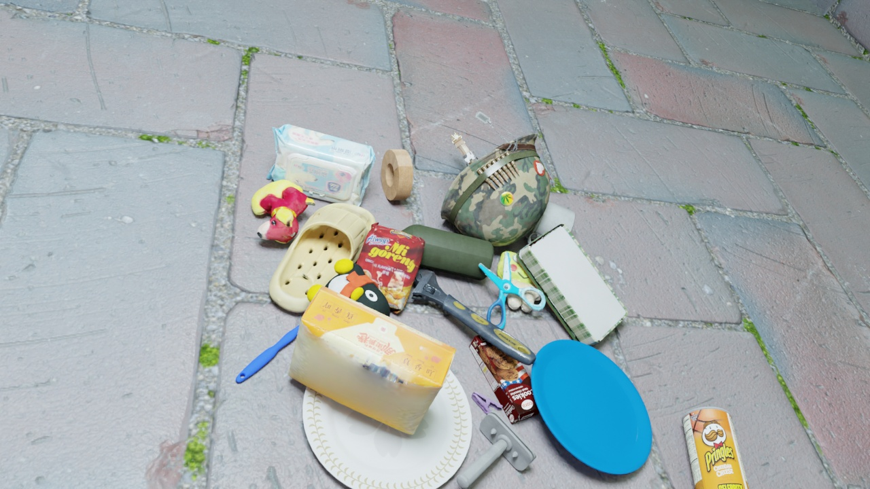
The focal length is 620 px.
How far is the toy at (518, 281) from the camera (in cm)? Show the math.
Opposite edges: (508, 250), (528, 313)
True span ~ 11.6 cm
Span in the image = sqrt((528 - 508)**2 + (313 - 250)**2) = 66 px
Distance = focal length * true span / span in the image = 620 * 11.6 / 66 = 109.0 cm
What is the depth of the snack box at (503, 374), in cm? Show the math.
Opposite edges: (477, 335), (522, 420)
True span ~ 14.9 cm
Span in the image = sqrt((522 - 477)**2 + (420 - 335)**2) = 96 px
Distance = focal length * true span / span in the image = 620 * 14.9 / 96 = 96.2 cm
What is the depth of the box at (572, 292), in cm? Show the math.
Opposite edges: (538, 237), (607, 335)
True span ~ 21.0 cm
Span in the image = sqrt((607 - 538)**2 + (335 - 237)**2) = 120 px
Distance = focal length * true span / span in the image = 620 * 21.0 / 120 = 108.5 cm
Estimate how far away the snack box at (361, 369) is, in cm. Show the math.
Opposite edges: (298, 327), (437, 393)
True span ~ 20.4 cm
Span in the image = sqrt((437 - 298)**2 + (393 - 327)**2) = 154 px
Distance = focal length * true span / span in the image = 620 * 20.4 / 154 = 82.1 cm
